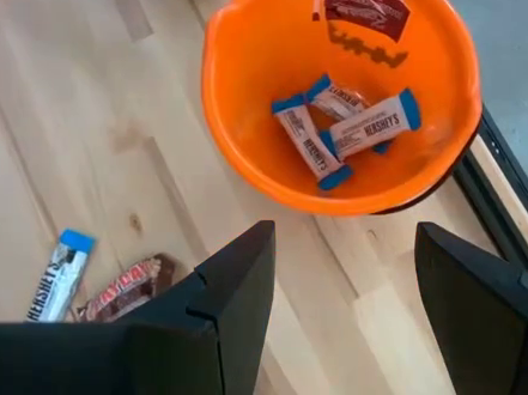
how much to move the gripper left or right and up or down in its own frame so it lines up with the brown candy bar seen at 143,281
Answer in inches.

Go 6.3 inches left and 5.7 inches down.

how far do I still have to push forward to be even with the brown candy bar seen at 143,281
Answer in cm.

Close to 18.1 centimetres.

